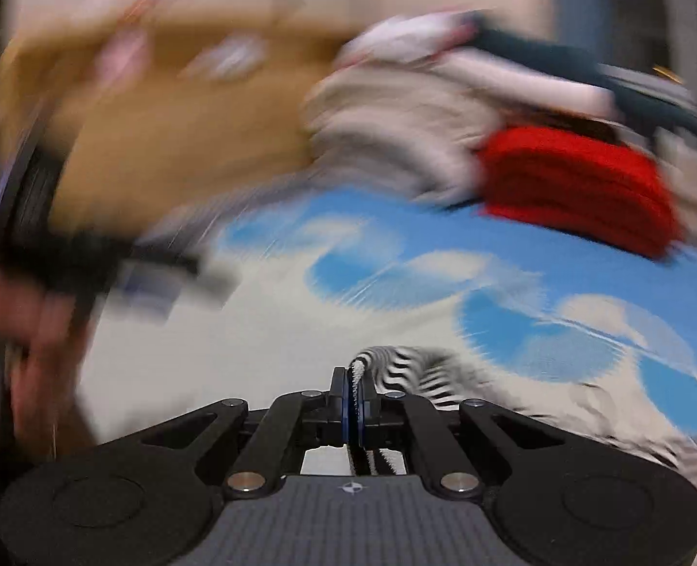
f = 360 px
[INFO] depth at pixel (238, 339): 0.492 m
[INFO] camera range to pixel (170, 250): 0.210 m
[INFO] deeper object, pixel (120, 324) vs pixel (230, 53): Pixel (230, 53)
